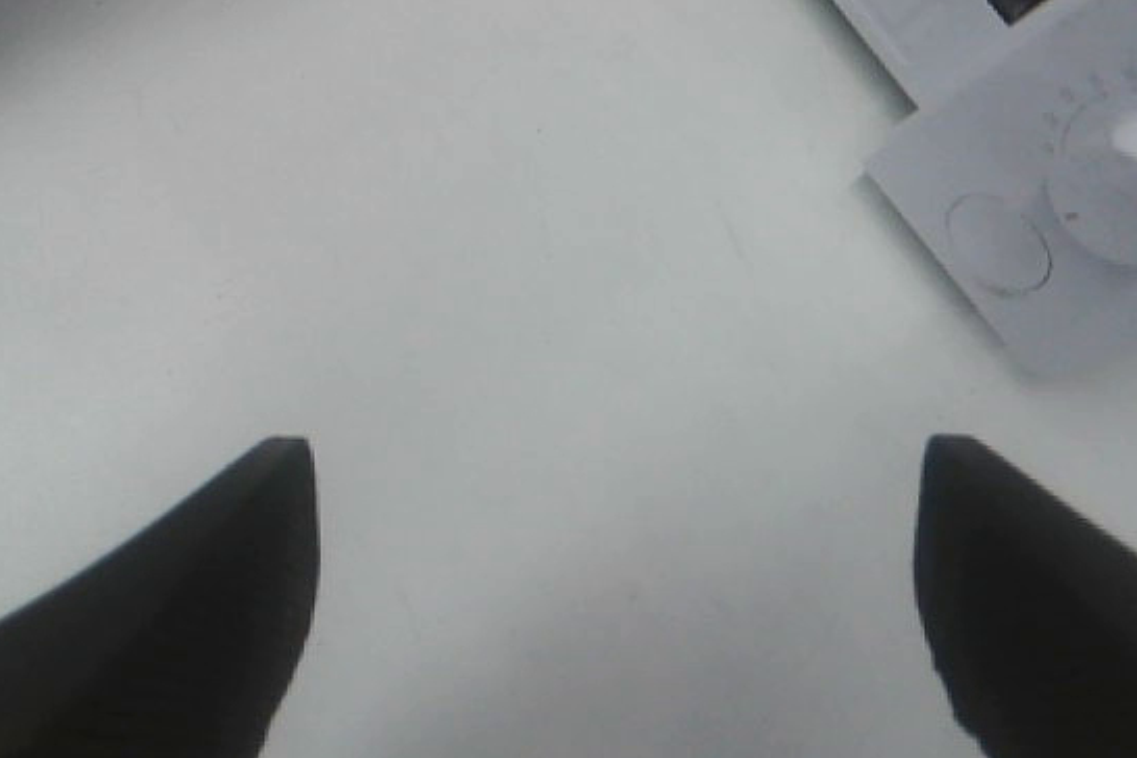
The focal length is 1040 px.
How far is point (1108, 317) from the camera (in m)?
0.306
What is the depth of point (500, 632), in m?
0.292
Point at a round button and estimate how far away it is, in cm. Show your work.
Position in the image: (1002, 248)
Opposite edges: (958, 200), (1035, 288)
Span in the image = sqrt((1035 - 958)^2 + (288 - 200)^2) = 117 px
True span ≈ 3.5 cm
Depth = focal length * true span / span in the image = 1040 * 3.5 / 117 = 31.1 cm
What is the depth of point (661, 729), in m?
0.296
